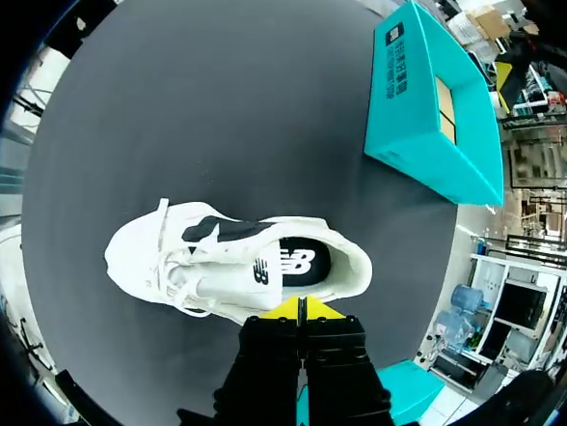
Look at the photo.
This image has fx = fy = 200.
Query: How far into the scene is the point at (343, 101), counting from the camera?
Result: The point at (343, 101) sits about 27.6 centimeters away.
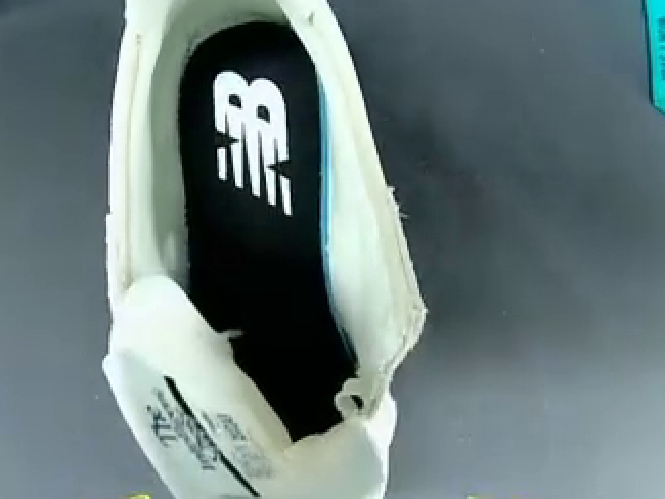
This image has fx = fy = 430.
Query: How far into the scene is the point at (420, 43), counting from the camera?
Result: The point at (420, 43) sits about 20.2 centimeters away.
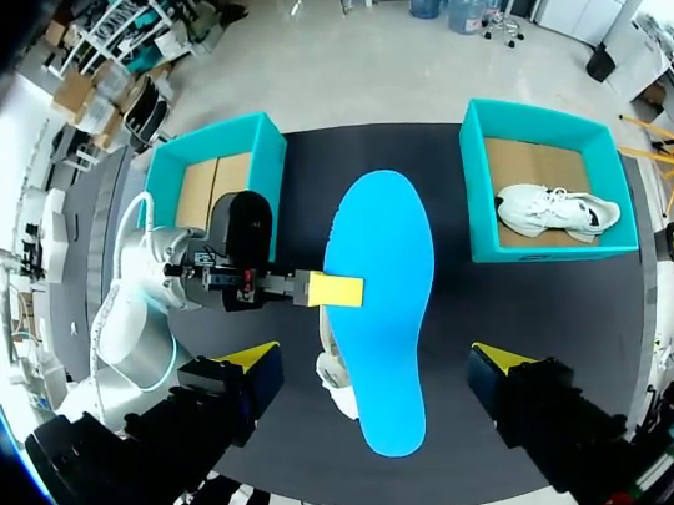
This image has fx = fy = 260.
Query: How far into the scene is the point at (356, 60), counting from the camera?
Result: The point at (356, 60) sits about 153.9 centimeters away.
